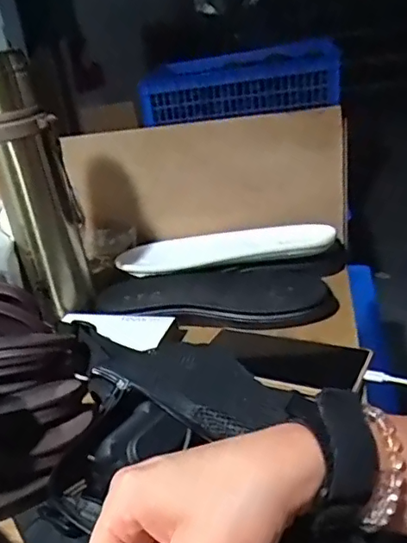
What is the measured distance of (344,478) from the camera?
0.251 m

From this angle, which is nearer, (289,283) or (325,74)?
(289,283)

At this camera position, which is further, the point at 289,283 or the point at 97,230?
the point at 97,230

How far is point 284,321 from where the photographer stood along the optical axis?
622mm

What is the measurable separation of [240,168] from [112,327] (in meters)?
0.293

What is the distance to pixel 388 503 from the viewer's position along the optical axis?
10.39 inches

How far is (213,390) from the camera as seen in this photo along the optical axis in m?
0.501

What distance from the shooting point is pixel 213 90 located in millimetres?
2273

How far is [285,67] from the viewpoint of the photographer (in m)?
2.128

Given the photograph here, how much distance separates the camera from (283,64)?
7.106 feet

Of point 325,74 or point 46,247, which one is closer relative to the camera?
point 46,247

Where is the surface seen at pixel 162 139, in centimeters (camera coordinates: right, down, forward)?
(-5.6, -18.0, 75.7)

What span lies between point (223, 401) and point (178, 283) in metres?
0.221

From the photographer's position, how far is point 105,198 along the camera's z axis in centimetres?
79.9

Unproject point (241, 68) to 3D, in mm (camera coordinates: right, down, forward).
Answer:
(152, -818, 2279)

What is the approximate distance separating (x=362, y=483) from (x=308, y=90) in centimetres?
209.5

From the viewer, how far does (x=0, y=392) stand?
0.476 meters

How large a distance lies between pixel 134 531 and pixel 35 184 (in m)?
0.468

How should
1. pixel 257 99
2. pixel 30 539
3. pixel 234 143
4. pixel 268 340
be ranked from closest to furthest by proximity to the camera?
pixel 30 539, pixel 268 340, pixel 234 143, pixel 257 99

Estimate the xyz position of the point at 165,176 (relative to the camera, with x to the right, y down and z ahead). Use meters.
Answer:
(-0.055, -0.135, 0.786)

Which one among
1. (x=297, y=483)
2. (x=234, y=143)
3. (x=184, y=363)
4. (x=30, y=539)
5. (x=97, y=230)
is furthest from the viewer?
(x=97, y=230)

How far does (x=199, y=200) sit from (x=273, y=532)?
607 millimetres

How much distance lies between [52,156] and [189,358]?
0.932 ft
